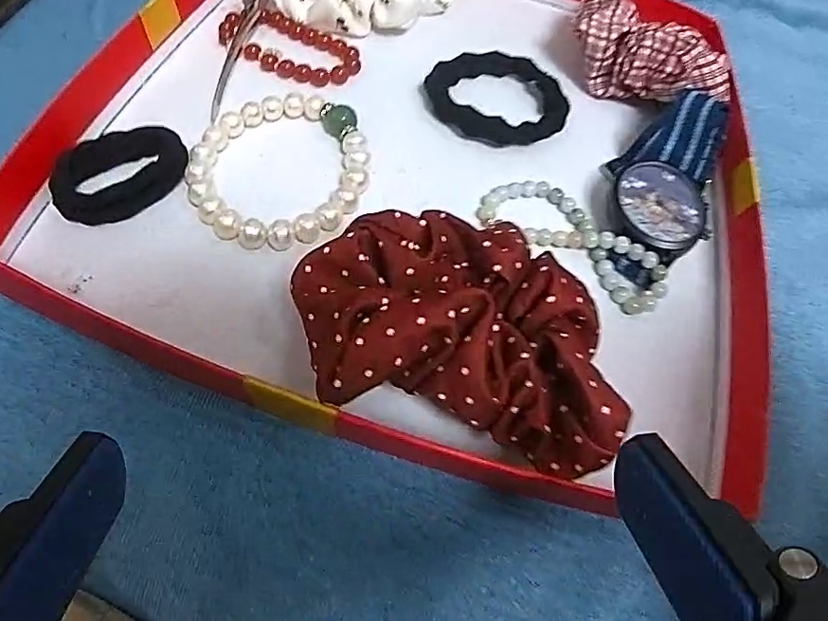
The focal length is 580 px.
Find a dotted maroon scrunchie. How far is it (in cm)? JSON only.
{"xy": [453, 341], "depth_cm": 13.9}
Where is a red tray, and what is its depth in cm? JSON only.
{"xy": [750, 354], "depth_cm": 16.4}
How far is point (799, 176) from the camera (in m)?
0.237
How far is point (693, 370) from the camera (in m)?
0.177
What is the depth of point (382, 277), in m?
0.154
